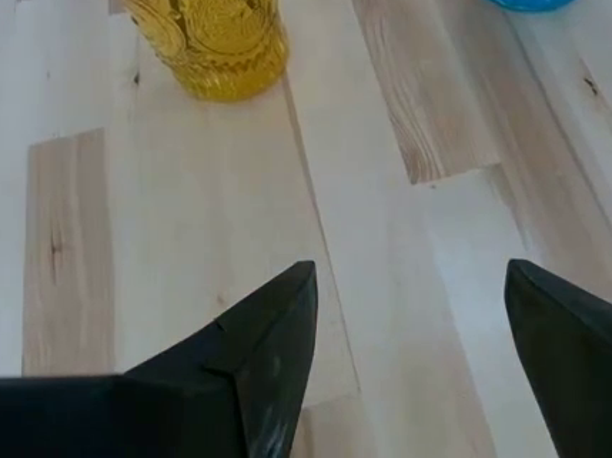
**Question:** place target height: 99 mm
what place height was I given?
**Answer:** The place target height is 99 mm.

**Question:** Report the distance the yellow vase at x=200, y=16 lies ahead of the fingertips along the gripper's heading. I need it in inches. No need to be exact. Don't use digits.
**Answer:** four inches

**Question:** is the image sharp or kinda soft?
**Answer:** A bit soft, low detail

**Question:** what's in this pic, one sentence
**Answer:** A gripper's view down onto a pale wooden surface with a textured yellow glass piece and a sliver of a blue object at the top edge.

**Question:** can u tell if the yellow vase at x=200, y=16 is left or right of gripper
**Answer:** left

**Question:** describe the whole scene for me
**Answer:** A light wood surface made of joined planks fills most of the view, with two dark gripper fingers coming in from the bottom. A patterned amber-yellow glass item sits near the top left, partly cut off. A bit of something blue shows at the top right edge.

